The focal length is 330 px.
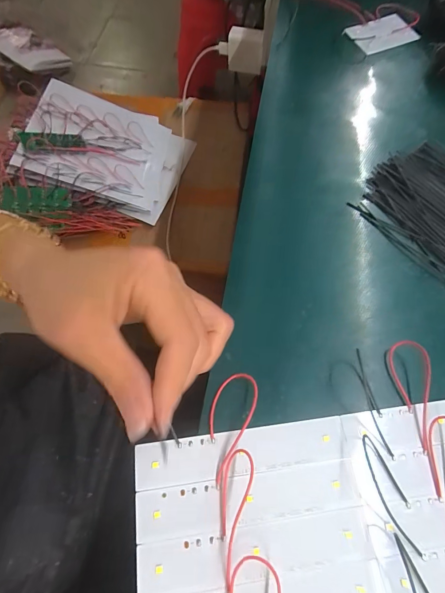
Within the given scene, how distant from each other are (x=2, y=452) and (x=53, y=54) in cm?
191.3

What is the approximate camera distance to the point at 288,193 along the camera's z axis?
275 millimetres

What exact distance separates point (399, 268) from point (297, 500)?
6.70 inches

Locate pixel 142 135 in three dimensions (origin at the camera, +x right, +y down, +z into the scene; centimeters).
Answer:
(-16.1, -32.6, 68.0)

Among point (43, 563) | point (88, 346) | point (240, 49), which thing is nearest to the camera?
point (88, 346)

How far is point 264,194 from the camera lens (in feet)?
0.897

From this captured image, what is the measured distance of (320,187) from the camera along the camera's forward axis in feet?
0.905

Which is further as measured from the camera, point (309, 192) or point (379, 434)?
point (309, 192)

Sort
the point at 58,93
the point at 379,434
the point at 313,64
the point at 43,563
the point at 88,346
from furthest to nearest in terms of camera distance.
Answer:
the point at 58,93 > the point at 313,64 > the point at 43,563 > the point at 379,434 > the point at 88,346

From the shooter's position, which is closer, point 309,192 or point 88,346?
point 88,346

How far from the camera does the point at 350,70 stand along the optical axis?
1.085 ft

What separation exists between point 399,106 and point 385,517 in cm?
34.0

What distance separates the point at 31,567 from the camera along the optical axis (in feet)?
0.845

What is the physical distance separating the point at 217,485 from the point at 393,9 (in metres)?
0.503

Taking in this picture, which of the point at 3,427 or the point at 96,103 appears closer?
the point at 3,427

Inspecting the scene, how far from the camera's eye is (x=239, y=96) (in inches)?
29.24

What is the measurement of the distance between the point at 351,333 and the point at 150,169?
1.814ft

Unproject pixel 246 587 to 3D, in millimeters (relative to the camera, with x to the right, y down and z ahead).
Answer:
(12, 142, 159)

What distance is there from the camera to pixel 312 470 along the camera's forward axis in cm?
18.1

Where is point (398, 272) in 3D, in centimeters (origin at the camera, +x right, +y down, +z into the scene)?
(12.9, -1.7, 23.7)

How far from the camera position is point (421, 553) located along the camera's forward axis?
165mm

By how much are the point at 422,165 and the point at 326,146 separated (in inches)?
3.19

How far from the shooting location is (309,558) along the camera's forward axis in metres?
0.166
